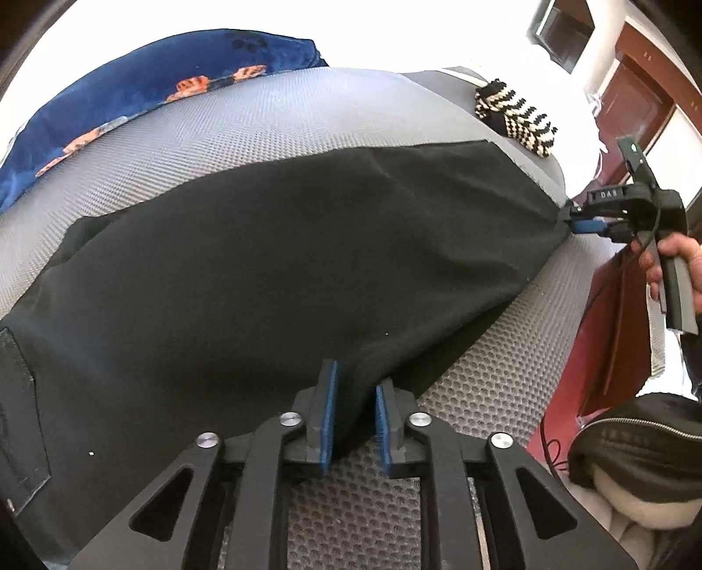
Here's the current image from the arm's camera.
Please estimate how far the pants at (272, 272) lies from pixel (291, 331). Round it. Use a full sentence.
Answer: The distance separating the pants at (272, 272) and pixel (291, 331) is roughly 4cm.
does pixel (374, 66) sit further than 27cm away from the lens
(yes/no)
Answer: Yes
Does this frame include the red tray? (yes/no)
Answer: No
